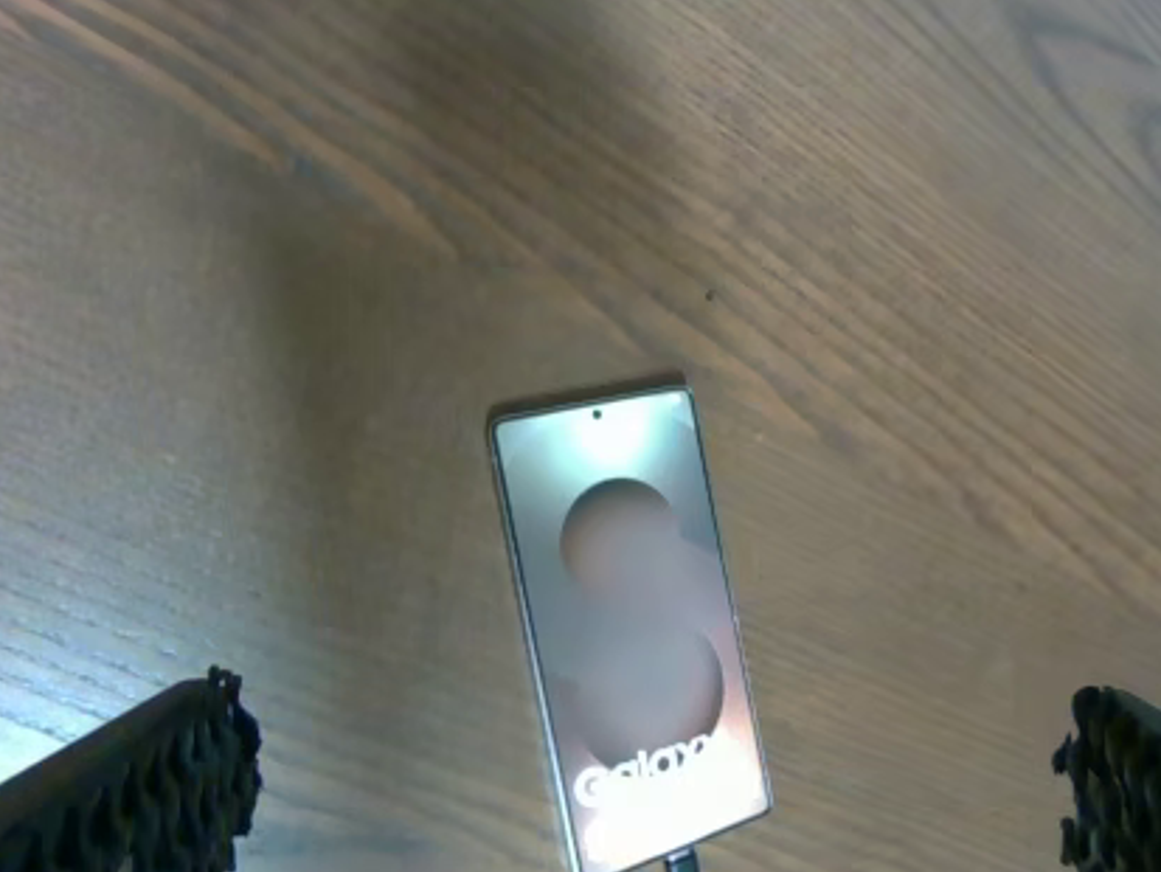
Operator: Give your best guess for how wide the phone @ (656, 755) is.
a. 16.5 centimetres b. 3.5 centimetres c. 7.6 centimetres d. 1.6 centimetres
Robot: c
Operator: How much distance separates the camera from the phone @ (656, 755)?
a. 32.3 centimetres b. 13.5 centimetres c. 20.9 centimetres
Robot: a
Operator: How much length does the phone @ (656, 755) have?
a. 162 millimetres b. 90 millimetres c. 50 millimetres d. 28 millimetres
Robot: a
